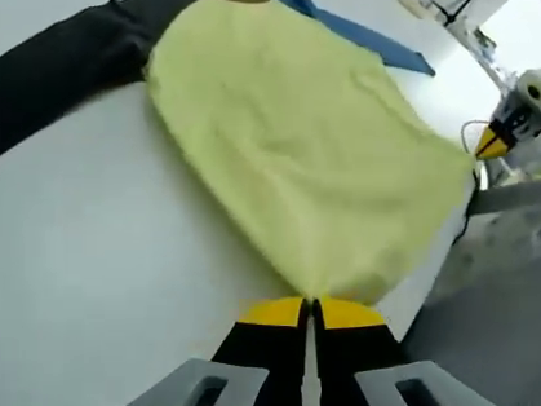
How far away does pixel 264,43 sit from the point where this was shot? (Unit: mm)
270 mm
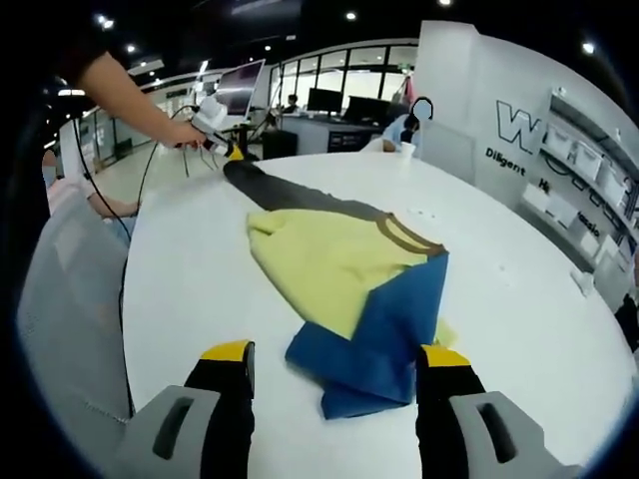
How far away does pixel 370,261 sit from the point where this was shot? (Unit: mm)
291 mm
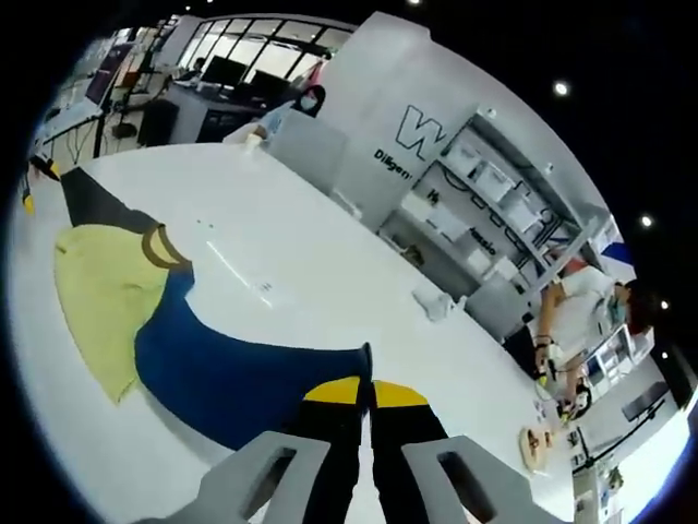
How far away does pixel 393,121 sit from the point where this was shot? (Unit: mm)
2098 mm
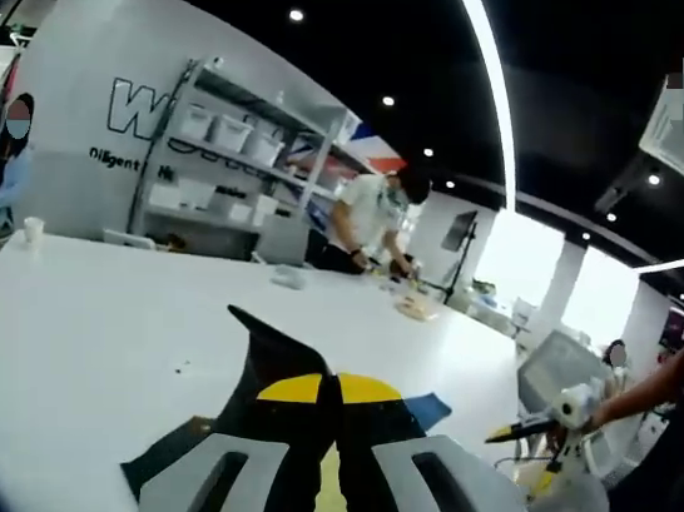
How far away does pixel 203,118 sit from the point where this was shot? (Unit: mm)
1607 mm
